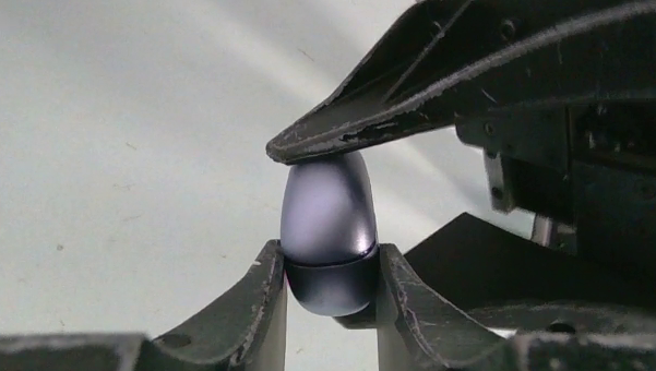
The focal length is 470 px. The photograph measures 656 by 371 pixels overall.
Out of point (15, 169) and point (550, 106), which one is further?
point (15, 169)

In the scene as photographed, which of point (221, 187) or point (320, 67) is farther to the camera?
point (320, 67)

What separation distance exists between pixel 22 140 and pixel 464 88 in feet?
1.246

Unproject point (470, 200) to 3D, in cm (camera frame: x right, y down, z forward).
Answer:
(18.7, 1.9, 60.7)

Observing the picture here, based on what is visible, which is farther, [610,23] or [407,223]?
[407,223]

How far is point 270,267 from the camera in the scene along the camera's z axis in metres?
0.119

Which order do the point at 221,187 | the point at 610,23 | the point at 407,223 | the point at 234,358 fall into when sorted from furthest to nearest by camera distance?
the point at 407,223 → the point at 221,187 → the point at 610,23 → the point at 234,358

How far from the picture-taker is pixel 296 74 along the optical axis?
548 millimetres

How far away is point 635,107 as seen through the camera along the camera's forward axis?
0.141 meters

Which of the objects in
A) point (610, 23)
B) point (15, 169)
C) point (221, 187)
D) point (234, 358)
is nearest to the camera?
point (234, 358)

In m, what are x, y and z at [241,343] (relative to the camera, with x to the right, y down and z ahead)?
(-0.013, 0.025, 0.073)

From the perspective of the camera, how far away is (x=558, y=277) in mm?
159

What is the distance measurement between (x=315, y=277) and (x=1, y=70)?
396 millimetres

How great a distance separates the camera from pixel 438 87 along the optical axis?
4.96 inches

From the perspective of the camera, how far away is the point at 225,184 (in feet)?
1.473

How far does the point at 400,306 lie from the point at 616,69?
75mm

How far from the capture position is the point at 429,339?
0.074m

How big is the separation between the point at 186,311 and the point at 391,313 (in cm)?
32.7

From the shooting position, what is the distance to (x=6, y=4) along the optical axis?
0.419 metres

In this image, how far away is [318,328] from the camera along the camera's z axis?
0.435m

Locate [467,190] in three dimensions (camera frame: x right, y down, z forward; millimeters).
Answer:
(184, 7, 611)

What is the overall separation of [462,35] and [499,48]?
0.013m

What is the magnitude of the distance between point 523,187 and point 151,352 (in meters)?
0.184
